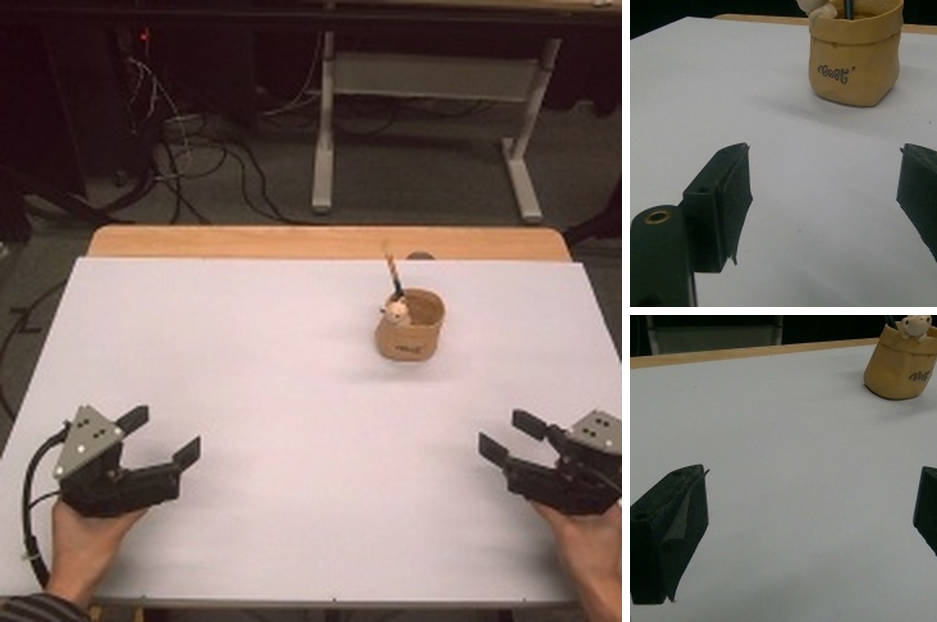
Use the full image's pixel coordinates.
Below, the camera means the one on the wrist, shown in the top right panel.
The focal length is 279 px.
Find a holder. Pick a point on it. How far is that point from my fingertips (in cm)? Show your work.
Where the fingertips would meet: at (822, 169), depth ≈ 11.2 cm
Holder: at (855, 54), depth ≈ 21.9 cm
Forward = object depth - fingertip depth = 21.9 - 11.2 = 10.7 cm
Right of the fingertips ≈ 3.4 cm
Down from the fingertips ≈ -8.5 cm
Total distance = sqrt(forward^2 + right^2 + down^2) = sqrt(10.7^2 + 3.4^2 + (-8.5)^2) = 14.1 cm
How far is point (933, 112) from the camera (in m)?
0.233
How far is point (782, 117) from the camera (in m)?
0.263
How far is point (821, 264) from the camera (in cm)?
14.9
